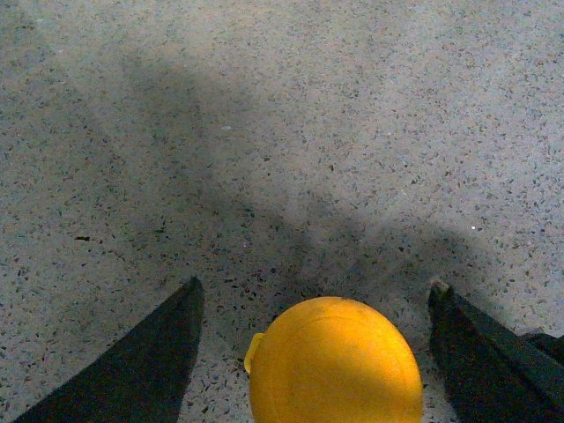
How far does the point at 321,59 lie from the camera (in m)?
0.23

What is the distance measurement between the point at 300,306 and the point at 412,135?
0.15 metres

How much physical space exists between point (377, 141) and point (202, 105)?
102 mm

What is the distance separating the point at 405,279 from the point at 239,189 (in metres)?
0.09

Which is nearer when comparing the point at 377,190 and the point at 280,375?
the point at 280,375

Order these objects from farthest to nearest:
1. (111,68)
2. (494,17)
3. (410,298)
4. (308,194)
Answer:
(494,17) > (111,68) > (308,194) > (410,298)

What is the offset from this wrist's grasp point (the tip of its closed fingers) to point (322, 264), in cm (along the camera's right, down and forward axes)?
(1.0, 0.1, 5.9)

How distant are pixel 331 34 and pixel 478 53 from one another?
99mm

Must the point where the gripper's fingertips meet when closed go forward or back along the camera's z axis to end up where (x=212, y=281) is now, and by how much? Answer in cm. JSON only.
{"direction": "forward", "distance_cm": 5.5}

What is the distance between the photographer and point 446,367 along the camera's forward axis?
0.09 meters

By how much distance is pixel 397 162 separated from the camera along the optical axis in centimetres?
18.9

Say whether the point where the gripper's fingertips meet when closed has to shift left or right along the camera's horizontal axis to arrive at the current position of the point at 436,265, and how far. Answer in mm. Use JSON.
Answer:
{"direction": "right", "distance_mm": 63}

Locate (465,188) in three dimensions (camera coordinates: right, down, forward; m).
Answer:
(0.096, -0.015, 0.182)

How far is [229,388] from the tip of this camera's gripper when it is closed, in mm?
65

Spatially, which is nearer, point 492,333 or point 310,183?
point 492,333

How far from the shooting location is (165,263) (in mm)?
160

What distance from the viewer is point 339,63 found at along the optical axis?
22.4 centimetres

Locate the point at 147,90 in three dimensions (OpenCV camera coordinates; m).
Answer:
(-0.080, -0.076, 0.209)

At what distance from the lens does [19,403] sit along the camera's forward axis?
0.13 m

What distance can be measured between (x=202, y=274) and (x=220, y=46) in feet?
0.51

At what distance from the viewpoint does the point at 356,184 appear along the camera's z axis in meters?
0.18

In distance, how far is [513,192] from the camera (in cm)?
18.1

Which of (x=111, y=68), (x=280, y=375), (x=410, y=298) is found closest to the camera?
(x=280, y=375)

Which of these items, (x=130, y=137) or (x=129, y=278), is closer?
(x=129, y=278)

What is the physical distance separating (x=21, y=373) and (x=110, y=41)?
0.20m

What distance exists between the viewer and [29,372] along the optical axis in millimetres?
138

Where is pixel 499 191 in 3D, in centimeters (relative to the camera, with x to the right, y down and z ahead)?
(11.3, -1.3, 18.1)
